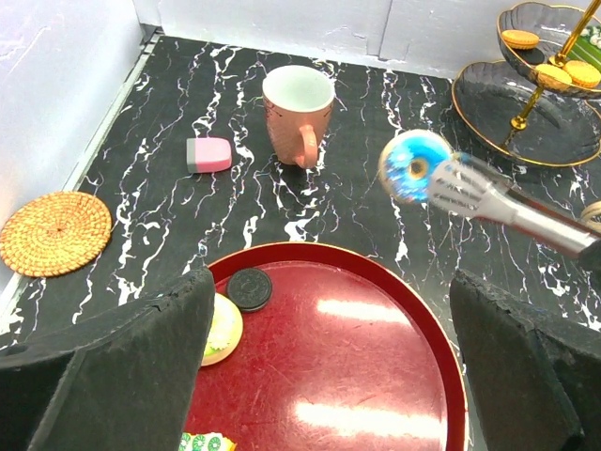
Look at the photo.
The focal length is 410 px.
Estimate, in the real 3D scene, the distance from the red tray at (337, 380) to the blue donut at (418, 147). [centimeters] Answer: 23.0 centimeters
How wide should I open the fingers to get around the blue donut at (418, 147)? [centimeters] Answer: 4.9 centimeters
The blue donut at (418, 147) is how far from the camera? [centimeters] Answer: 37.5 centimeters
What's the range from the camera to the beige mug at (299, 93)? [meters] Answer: 0.458 meters
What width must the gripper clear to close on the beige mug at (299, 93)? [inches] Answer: 2.9 inches
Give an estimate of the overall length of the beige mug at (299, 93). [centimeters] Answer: 11.6 centimeters
